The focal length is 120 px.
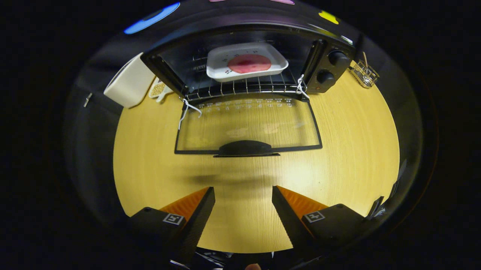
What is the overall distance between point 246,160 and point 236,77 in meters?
0.178

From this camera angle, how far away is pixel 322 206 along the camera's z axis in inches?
3.08

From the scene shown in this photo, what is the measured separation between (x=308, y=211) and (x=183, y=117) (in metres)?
0.274

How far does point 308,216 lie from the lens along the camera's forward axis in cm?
6.5

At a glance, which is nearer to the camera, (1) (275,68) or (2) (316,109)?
(1) (275,68)

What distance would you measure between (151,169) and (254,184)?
261 mm

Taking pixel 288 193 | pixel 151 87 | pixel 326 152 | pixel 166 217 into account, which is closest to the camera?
pixel 166 217

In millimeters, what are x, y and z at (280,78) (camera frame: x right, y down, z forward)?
(72, -137, 205)

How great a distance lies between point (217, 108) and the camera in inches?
10.54

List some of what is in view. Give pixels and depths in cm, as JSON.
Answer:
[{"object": "round wooden table", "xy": [338, 149], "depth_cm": 22.0}, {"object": "toaster oven door", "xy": [248, 125], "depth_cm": 25.3}]

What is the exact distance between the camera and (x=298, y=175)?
0.219 meters

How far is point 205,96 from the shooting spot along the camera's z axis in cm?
22.3

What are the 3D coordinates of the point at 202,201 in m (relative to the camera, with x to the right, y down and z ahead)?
(-0.044, 0.074, 0.110)

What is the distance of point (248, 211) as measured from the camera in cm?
20.7

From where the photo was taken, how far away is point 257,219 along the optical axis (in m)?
0.201

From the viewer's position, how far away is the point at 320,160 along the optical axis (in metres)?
0.221

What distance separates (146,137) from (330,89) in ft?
1.782

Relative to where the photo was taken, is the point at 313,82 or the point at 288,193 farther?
the point at 313,82
